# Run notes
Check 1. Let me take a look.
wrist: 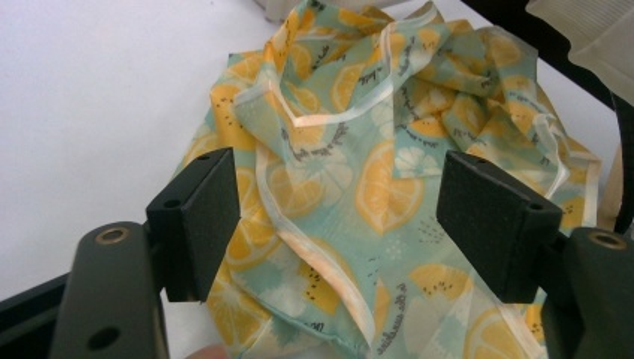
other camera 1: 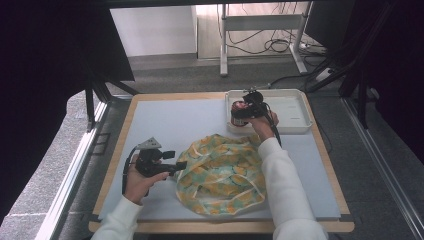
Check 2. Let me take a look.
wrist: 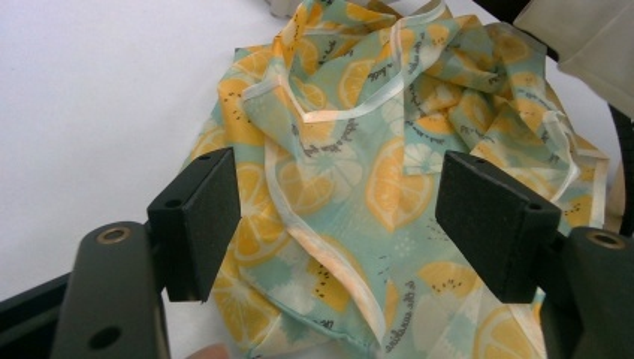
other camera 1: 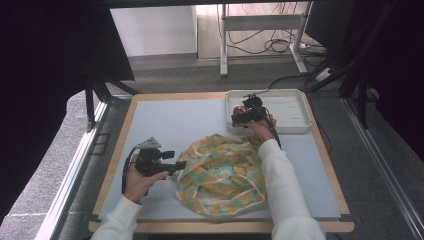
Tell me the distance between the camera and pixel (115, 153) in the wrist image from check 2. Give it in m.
about 0.182 m
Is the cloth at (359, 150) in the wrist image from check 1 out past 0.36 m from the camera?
no
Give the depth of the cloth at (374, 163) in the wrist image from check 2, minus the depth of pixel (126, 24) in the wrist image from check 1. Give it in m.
-0.091 m
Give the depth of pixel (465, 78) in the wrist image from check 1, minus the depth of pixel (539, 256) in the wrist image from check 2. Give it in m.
0.195 m
